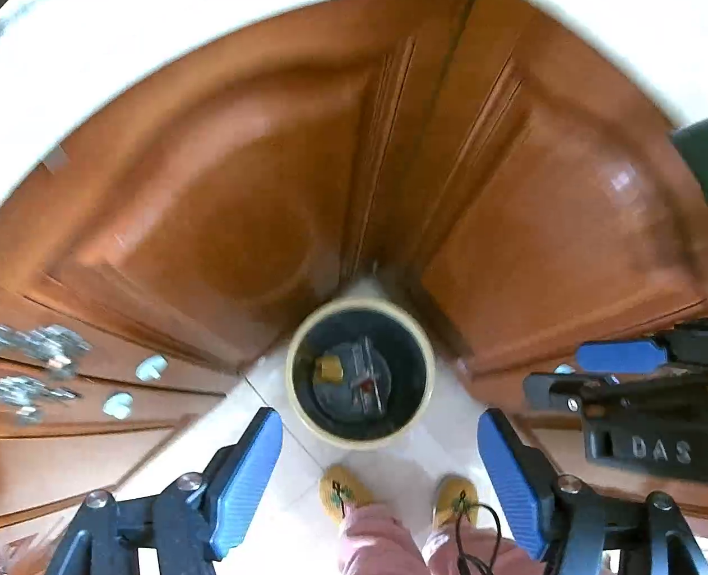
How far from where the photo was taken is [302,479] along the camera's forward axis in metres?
0.647

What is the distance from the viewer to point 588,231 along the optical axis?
0.252m

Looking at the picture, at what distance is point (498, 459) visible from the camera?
0.090 meters

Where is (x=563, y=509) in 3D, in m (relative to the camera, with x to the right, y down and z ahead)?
(0.051, 0.053, 0.059)

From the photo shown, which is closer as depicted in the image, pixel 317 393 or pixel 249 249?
pixel 249 249

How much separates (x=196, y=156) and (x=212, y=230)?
82 millimetres

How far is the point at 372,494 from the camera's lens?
25.41 inches

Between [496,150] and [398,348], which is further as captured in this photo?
[398,348]

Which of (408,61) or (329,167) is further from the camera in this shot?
(329,167)

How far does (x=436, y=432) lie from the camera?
69.9cm

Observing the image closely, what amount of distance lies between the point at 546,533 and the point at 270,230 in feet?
1.015

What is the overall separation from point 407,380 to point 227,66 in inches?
23.89

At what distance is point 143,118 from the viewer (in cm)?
12.3

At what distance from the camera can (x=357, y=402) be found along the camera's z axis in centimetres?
71.2

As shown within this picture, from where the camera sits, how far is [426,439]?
0.692 metres

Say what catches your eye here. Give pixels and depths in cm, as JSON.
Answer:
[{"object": "trash bin", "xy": [361, 377], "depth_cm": 72.1}]

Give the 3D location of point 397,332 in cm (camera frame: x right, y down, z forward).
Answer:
(7.9, 8.1, 62.0)

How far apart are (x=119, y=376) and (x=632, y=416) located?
37.9cm
